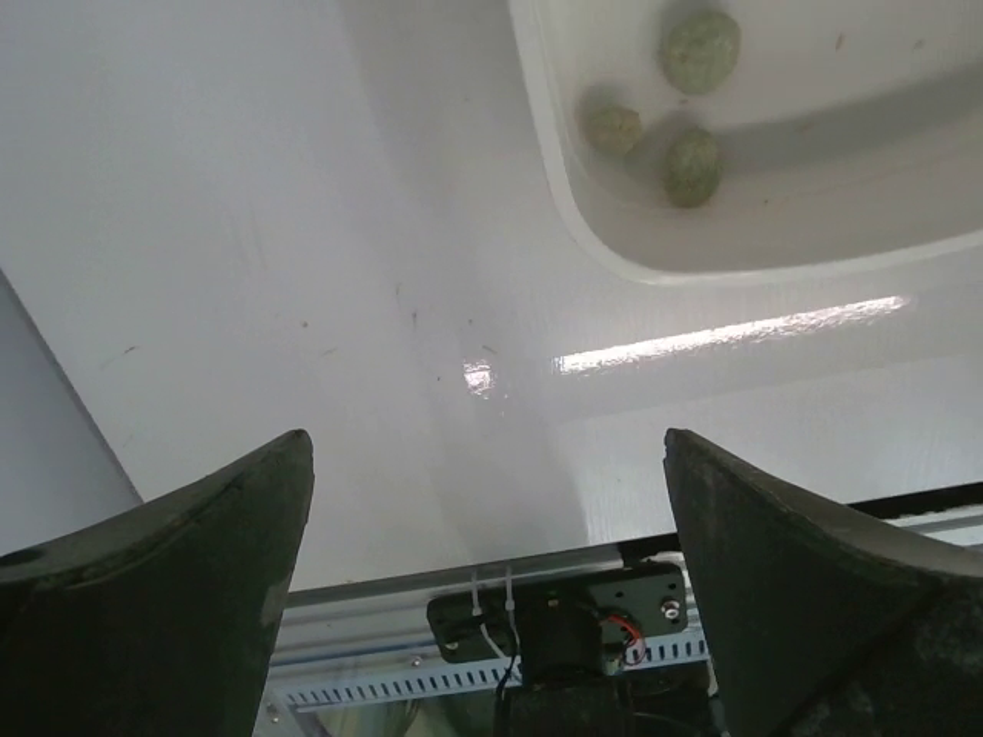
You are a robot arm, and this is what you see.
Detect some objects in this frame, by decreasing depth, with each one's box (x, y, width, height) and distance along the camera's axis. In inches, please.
white plastic tray: [510, 0, 473, 283], 11.9 in
green round stone: [664, 127, 58, 80], 11.6 in
green round stone: [585, 106, 59, 51], 11.4 in
green round stone: [660, 11, 82, 84], 10.7 in

